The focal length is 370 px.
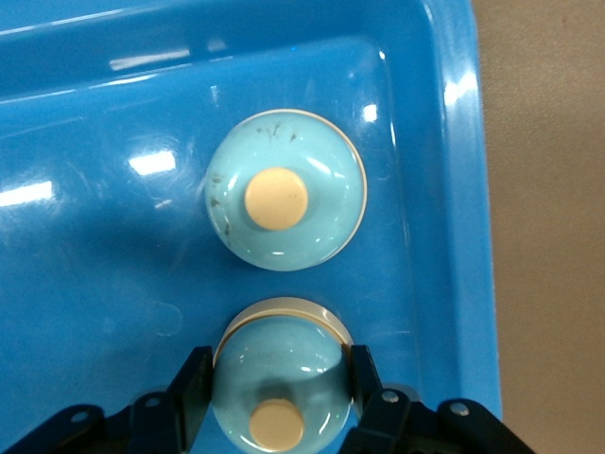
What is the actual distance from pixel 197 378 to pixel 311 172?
0.085 meters

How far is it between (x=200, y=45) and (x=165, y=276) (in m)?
0.100

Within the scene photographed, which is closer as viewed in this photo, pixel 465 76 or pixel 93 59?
pixel 465 76

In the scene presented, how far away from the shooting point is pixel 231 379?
13.8cm

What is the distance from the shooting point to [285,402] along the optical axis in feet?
0.421

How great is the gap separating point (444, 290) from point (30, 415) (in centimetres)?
21.2

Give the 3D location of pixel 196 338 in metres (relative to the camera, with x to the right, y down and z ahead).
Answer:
(-0.051, 0.052, 0.173)

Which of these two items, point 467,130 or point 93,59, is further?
point 93,59

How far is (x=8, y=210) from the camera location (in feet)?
0.551

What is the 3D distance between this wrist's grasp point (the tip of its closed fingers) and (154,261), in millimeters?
73

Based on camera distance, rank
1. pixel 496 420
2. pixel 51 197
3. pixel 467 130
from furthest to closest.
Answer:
pixel 51 197 → pixel 467 130 → pixel 496 420

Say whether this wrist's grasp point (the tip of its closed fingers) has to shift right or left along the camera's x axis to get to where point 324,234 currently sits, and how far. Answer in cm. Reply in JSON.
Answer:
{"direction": "right", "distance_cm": 1.8}

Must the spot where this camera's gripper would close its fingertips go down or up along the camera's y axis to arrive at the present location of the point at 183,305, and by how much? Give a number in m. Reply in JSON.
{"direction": "up", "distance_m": 0.024}

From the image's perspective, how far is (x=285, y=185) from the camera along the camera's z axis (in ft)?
0.376

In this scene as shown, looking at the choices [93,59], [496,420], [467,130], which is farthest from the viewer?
[93,59]

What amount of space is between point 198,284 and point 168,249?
0.069 feet

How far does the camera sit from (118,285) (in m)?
0.171

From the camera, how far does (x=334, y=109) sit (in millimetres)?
152

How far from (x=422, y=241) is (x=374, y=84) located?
6.7cm

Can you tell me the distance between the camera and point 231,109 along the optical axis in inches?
6.07

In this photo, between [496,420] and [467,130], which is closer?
[496,420]

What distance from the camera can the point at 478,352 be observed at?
0.135m

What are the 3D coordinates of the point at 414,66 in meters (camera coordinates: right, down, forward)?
(0.040, -0.059, 0.132)

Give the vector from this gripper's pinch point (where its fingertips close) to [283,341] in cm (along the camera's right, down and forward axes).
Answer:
(0.3, -1.7, -2.5)

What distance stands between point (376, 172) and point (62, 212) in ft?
0.469

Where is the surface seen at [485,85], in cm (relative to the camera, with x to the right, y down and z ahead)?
(7.4, -5.9, 14.9)

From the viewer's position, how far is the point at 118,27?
0.417ft
